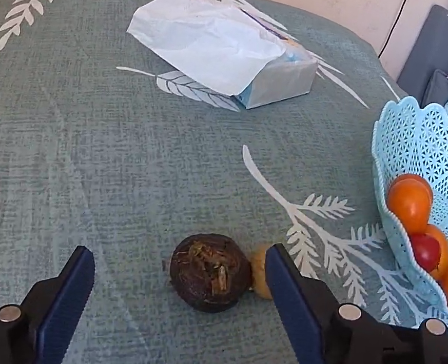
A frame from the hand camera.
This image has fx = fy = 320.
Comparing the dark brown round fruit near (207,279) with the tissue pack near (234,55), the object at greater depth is the tissue pack.
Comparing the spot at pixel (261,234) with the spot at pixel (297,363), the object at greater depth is the spot at pixel (261,234).
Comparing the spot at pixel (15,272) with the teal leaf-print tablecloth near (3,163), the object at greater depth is the teal leaf-print tablecloth near (3,163).
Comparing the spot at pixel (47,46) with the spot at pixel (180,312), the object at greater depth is the spot at pixel (47,46).
